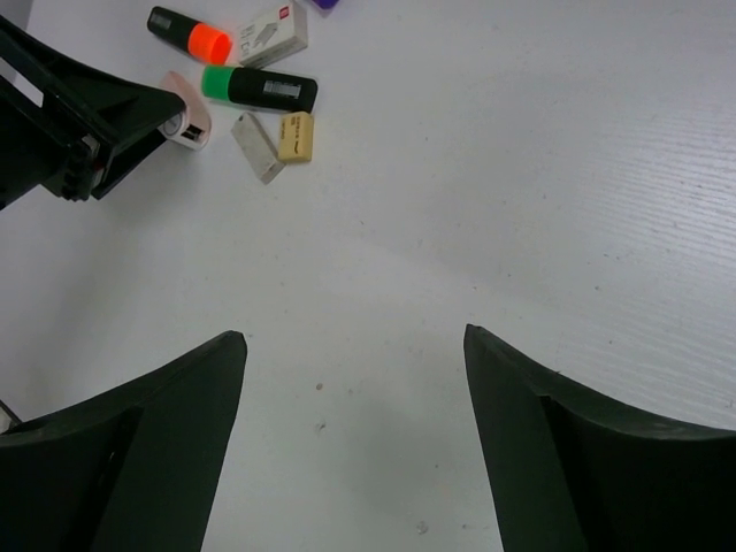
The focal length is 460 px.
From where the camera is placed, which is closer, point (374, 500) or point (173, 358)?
point (374, 500)

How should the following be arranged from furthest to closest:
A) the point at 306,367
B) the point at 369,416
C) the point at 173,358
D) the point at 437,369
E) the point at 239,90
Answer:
the point at 173,358 > the point at 239,90 > the point at 306,367 > the point at 369,416 > the point at 437,369

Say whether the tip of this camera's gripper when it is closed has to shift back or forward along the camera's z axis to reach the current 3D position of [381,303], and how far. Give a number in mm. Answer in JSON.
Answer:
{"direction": "forward", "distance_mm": 144}

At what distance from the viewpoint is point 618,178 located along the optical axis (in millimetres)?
232

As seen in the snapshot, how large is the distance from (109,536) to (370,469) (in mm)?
236

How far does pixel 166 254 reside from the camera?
0.393 m

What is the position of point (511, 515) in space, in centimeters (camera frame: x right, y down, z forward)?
(3.3, 5.5, 10.4)

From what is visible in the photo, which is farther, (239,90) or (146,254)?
(146,254)

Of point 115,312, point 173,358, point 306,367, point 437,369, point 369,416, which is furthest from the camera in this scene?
point 115,312

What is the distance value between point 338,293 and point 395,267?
45 millimetres

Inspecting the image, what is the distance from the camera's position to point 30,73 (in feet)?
0.908

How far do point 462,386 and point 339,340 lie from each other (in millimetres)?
88

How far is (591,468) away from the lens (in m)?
0.065

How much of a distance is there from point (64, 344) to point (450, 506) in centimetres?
41.5

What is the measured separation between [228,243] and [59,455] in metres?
0.310

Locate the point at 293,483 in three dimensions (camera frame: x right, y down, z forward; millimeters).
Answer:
(-54, 144, 319)

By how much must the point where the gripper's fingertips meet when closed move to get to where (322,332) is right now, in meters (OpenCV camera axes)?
(-0.028, 0.018, 0.164)

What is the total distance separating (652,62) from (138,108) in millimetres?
323

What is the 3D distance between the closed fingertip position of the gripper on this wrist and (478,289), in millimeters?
134

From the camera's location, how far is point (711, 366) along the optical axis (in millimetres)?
210

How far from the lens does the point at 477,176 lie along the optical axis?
0.876ft

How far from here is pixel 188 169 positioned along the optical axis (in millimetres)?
385

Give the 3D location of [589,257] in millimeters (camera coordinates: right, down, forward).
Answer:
(115, -12, 237)

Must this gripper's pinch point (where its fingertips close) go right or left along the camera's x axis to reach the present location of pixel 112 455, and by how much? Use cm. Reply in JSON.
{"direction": "left", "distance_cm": 3.7}

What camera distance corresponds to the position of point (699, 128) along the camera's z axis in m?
0.217

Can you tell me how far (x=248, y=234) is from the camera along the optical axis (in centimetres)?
34.9

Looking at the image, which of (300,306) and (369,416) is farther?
(300,306)
